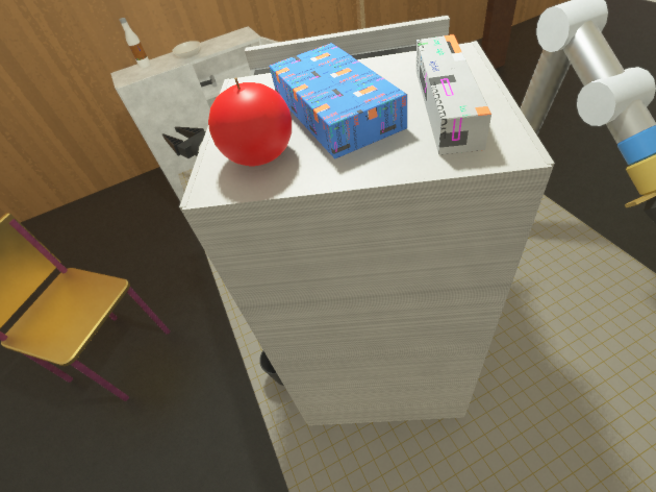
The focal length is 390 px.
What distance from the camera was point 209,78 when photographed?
92.14 inches

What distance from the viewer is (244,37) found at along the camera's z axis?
2157 mm

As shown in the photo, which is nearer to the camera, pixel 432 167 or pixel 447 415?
pixel 432 167

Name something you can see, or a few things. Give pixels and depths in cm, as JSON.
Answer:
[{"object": "box", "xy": [451, 96], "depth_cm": 36.7}]

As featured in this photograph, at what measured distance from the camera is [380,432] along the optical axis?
2.772 ft

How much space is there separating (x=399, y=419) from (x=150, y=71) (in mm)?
2053

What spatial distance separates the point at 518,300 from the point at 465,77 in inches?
30.41

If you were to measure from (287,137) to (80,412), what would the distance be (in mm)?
2174

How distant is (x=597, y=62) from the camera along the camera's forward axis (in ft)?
2.066

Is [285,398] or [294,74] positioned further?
[285,398]

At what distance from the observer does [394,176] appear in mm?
363

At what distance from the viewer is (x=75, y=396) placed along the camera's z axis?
2.002 metres

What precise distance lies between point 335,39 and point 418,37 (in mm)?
131

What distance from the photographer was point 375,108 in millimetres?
375

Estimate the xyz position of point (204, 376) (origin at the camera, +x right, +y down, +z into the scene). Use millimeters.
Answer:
(-623, 660, 1971)

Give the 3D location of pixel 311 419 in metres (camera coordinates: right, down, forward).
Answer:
(-0.035, 0.374, 0.843)

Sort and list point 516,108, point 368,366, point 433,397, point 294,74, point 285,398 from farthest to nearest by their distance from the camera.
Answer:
point 285,398, point 433,397, point 368,366, point 294,74, point 516,108

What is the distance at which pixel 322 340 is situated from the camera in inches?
22.67
